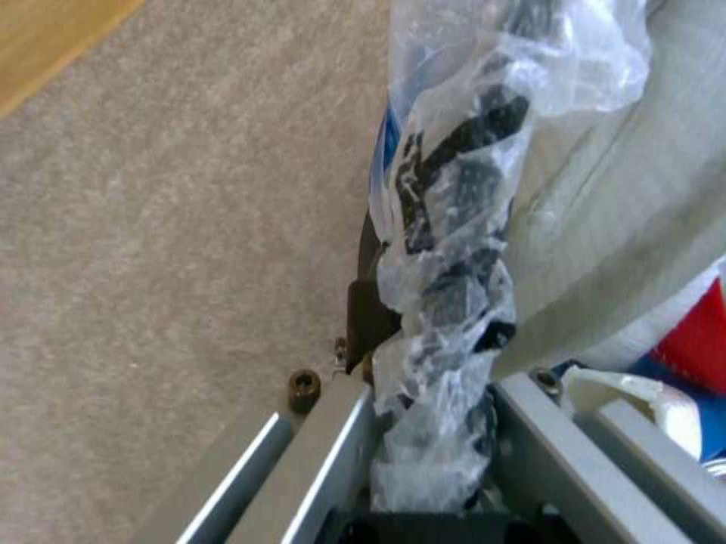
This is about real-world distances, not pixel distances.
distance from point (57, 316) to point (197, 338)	6 inches.
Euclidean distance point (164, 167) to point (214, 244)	3 inches.
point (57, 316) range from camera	15 inches.
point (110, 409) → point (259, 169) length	9 inches.
